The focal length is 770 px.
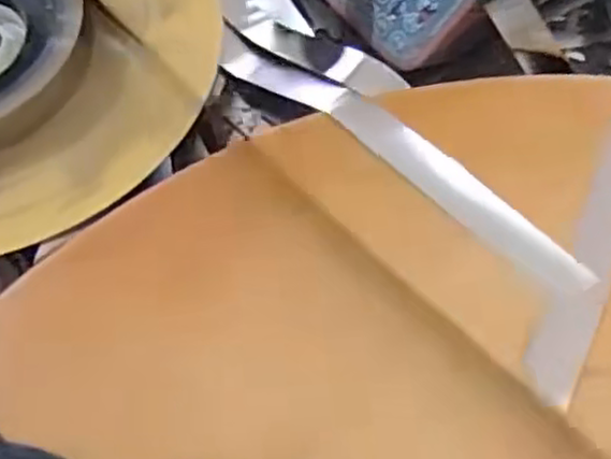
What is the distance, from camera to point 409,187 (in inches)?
18.98

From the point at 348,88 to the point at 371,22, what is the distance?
0.065 m

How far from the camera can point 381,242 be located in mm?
461

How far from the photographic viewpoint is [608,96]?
50.1 cm

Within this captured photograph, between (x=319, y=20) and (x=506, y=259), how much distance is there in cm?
27.1

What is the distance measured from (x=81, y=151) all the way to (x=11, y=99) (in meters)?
0.056

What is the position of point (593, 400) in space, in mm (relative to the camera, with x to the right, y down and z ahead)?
(158, 92, 430)

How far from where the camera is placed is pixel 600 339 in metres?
0.448

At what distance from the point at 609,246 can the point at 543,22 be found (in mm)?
227

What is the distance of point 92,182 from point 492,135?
0.264 metres

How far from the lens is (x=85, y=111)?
52.9 cm

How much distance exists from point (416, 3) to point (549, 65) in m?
0.108

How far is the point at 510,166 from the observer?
0.499m

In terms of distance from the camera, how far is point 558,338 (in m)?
0.435

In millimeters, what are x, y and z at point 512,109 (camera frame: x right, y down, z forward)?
(141, -82, 512)

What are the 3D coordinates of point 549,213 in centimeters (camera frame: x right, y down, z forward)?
(15.6, -1.1, 48.8)

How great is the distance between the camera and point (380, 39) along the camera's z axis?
56.9cm

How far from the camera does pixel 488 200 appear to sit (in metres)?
0.477
